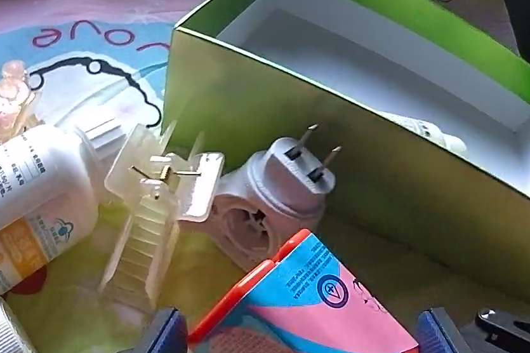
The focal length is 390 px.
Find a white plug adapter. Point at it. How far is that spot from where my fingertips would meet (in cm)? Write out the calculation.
Where the fingertips would meet: at (303, 312), depth ≈ 13.1 cm
White plug adapter: at (273, 198), depth ≈ 15.0 cm
Ahead = object depth − fingertip depth = 15.0 − 13.1 = 1.9 cm
Right of the fingertips ≈ -1.1 cm
Down from the fingertips ≈ -3.9 cm
Total distance = √(ahead² + right² + down²) = √(1.9² + (-1.1)² + (-3.9)²) = 4.5 cm
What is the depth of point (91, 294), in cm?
14.4
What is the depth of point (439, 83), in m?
0.340
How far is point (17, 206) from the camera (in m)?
0.110
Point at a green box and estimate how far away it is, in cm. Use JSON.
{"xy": [308, 38], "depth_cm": 31.2}
